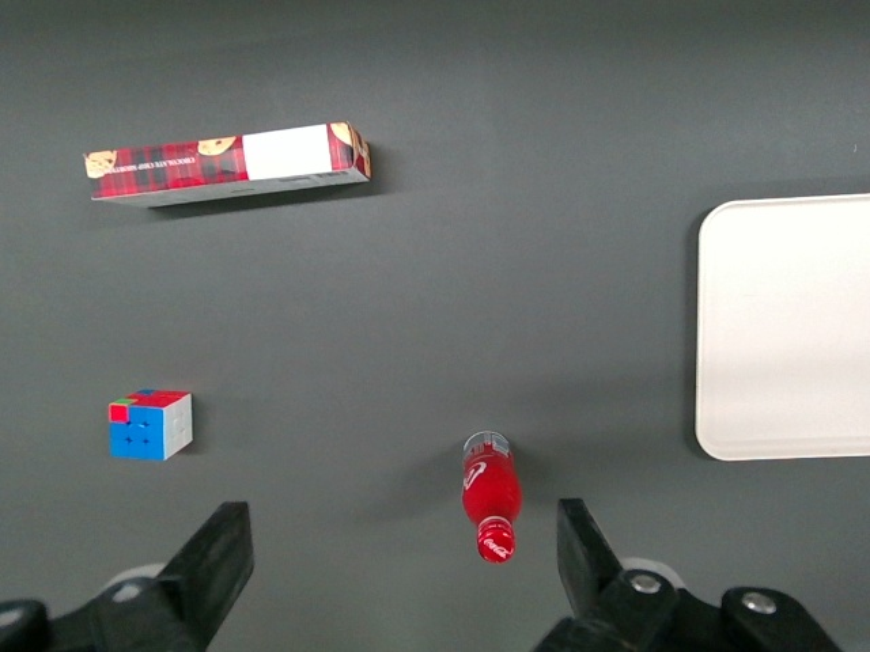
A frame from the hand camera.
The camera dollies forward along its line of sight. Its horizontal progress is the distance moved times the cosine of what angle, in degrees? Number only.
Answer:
83
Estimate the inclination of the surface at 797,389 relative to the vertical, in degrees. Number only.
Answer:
89
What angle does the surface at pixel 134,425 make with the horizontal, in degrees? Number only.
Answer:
0
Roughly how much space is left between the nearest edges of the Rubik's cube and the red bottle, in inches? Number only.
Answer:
11
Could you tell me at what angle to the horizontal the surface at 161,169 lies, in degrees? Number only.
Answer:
2
